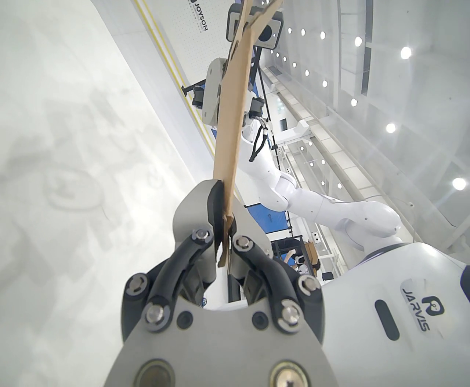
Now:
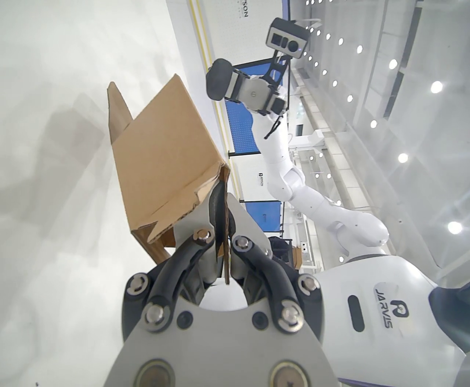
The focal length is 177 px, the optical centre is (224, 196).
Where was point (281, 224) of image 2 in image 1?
[288, 220]
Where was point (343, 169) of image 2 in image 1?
[336, 152]
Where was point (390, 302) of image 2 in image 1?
[421, 301]
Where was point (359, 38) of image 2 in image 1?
[320, 24]
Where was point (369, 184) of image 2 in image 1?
[364, 162]
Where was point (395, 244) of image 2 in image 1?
[406, 215]
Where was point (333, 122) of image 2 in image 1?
[314, 109]
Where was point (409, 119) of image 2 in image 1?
[388, 90]
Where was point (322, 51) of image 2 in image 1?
[287, 46]
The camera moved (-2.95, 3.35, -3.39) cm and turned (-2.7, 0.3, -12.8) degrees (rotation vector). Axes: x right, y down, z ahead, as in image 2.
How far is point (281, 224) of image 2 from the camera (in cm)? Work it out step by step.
Same point in image 1: (288, 220)
Lens distortion: small
Without the rotation = (288, 220) rotated by (2.7, -0.3, 12.8) degrees = (281, 225)
Parallax in y = 225 - 224 = 1 px, too small to triangulate
Depth by eye: about 400.8 cm
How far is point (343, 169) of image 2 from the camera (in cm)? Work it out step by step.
Same point in image 1: (336, 152)
Lens distortion: small
Without the rotation = (336, 152) rotated by (2.7, -0.3, 12.8) degrees = (344, 169)
Parallax in x = 344 - 343 = 1 px, too small to triangulate
Depth by eye: about 507.0 cm
